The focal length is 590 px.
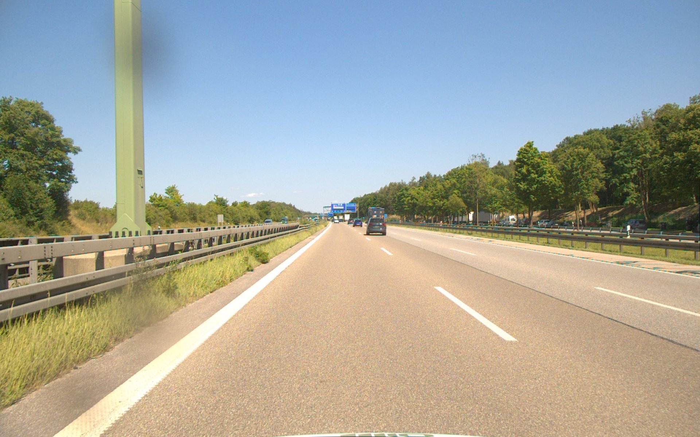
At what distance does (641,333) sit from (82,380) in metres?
6.70

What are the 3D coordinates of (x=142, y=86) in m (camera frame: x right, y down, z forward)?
(-4.86, -2.79, 13.41)

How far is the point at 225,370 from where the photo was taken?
571 cm

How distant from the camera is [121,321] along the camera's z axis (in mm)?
7345

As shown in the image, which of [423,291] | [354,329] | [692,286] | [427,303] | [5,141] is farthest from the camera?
[5,141]

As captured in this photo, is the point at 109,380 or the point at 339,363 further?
the point at 339,363

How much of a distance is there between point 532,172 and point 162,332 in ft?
221

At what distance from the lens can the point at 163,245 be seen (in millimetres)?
12996

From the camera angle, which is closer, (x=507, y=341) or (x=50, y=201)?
(x=507, y=341)

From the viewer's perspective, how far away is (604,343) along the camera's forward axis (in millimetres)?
7091

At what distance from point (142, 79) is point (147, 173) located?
2.06 metres

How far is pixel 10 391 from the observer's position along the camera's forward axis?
15.7ft

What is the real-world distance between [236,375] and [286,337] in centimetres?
172

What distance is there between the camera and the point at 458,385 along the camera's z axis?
17.4ft

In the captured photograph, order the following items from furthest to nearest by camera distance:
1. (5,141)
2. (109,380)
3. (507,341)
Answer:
(5,141) > (507,341) > (109,380)

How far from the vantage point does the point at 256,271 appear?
1634 cm

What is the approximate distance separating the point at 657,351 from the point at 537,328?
1.68 m

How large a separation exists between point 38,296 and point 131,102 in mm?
6957

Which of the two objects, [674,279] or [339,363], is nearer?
[339,363]

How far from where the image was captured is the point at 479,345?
701 centimetres

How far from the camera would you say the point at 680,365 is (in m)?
6.12

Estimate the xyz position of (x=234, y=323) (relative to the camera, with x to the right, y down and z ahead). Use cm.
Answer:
(-171, 146, 828)

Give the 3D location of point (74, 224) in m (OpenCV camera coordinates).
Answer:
(-28.99, 0.91, 60.67)
